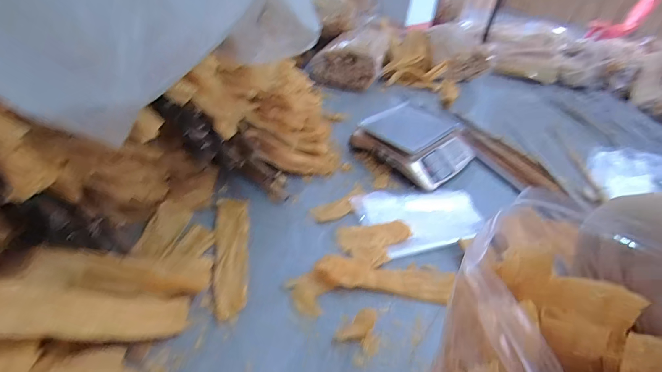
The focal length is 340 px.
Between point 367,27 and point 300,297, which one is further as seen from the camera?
point 367,27

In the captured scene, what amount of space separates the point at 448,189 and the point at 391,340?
0.530 metres

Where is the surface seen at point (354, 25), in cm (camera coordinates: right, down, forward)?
(11.8, -81.3, 170.3)

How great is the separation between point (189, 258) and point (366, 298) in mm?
372

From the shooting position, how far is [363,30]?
1717 millimetres

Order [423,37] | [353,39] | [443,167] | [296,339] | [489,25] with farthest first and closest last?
[489,25] > [423,37] > [353,39] > [443,167] > [296,339]

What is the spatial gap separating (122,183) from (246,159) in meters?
0.272

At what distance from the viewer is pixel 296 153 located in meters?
1.004

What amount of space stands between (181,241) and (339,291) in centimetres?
39.0

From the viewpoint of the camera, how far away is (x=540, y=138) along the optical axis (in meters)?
1.361

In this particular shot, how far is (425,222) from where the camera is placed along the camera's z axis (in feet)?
2.957

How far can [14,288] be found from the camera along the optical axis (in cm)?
44.2

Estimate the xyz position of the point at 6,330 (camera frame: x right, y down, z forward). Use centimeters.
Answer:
(-40.0, 17.8, 41.5)

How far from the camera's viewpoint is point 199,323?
24.61 inches

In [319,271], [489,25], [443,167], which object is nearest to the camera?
[319,271]

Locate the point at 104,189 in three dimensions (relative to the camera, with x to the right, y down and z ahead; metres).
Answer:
(-0.465, 0.007, 0.691)

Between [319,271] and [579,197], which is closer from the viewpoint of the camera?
[319,271]

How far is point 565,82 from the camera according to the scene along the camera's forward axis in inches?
74.53

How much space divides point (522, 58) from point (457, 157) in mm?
1317

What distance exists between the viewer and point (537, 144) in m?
1.330

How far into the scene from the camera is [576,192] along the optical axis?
1025mm

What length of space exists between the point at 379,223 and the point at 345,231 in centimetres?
10.3

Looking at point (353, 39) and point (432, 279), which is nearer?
point (432, 279)
